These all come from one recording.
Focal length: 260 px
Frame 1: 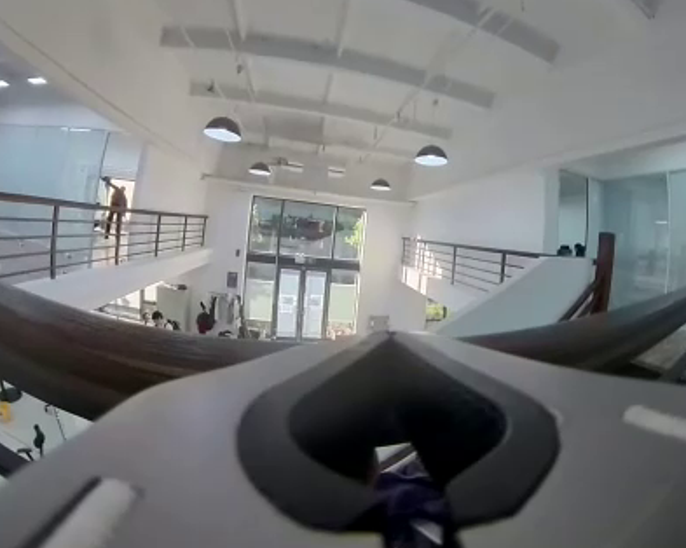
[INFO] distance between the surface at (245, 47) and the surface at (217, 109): 7.3 ft
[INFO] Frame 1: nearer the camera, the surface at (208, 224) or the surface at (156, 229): the surface at (156, 229)
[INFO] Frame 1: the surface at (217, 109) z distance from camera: 14.7 ft
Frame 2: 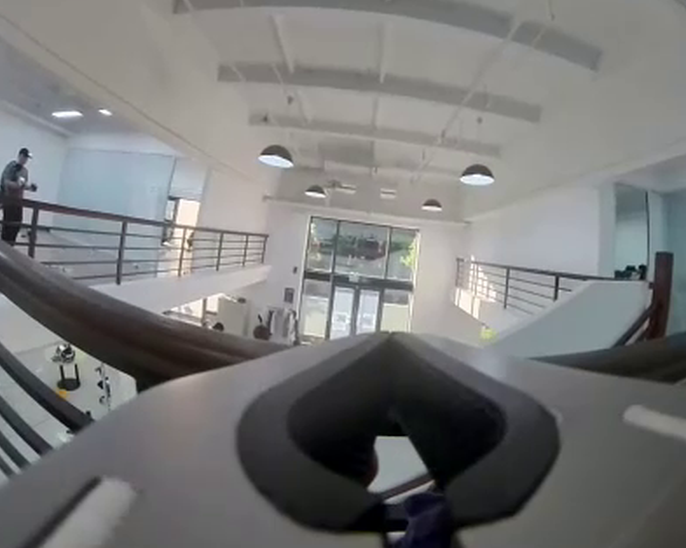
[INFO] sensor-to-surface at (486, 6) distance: 4.7 ft
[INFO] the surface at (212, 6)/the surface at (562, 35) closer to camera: the surface at (562, 35)
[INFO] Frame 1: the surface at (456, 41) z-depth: 7.0 ft
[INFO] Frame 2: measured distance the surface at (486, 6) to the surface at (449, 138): 9.0 ft
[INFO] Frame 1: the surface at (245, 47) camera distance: 8.7 ft
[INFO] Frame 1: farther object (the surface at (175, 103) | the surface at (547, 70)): the surface at (175, 103)
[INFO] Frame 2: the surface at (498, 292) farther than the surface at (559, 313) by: 9.5 ft
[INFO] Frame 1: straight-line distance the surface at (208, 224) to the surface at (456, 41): 21.7 ft
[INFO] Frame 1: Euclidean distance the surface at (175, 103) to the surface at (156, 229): 7.2 ft
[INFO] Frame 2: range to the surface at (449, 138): 13.5 ft
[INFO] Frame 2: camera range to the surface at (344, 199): 22.0 ft
